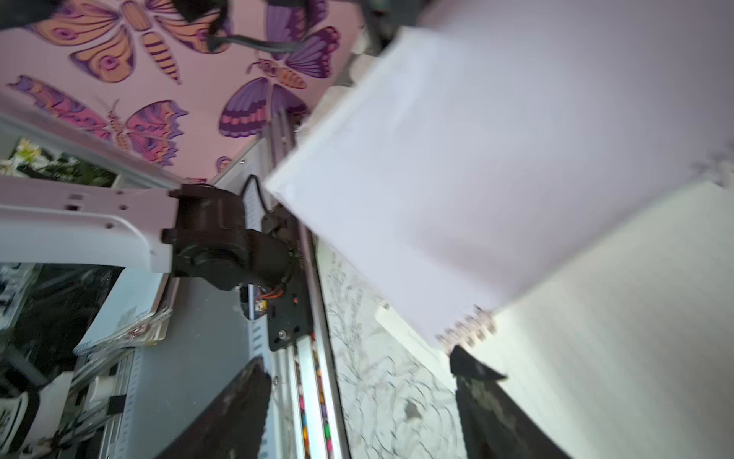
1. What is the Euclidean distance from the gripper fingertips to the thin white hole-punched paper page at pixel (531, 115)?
~13.8 centimeters
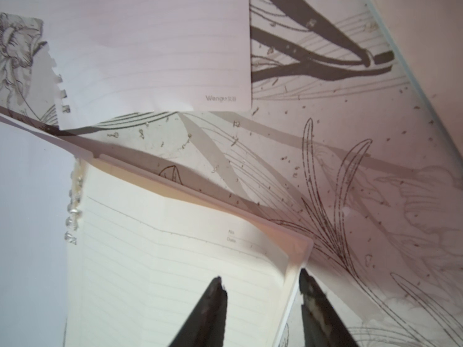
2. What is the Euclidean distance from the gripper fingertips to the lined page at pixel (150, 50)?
~14.2 centimeters
